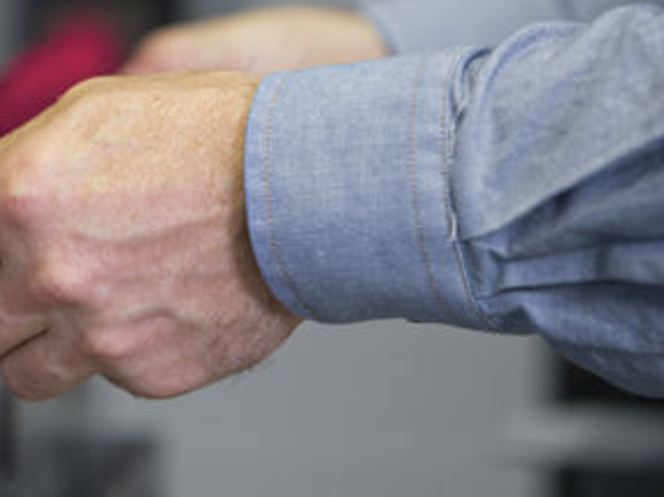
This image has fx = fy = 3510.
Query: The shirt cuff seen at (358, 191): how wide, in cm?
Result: 6.6 cm.
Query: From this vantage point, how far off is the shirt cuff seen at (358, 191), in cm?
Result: 113.8 cm.
